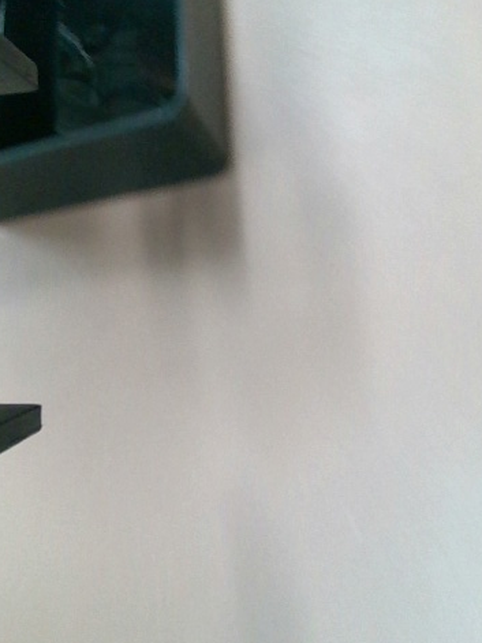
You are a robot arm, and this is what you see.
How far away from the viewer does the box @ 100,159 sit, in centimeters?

About 30.3cm.

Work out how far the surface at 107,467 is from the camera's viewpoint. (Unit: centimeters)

I'd say 36.6cm.

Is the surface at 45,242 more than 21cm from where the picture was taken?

Yes.

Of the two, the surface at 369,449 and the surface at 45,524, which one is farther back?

The surface at 45,524, I'd say.

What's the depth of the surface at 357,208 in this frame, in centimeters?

It's about 33.8cm away.

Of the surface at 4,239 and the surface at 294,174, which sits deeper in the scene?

My answer is the surface at 4,239.

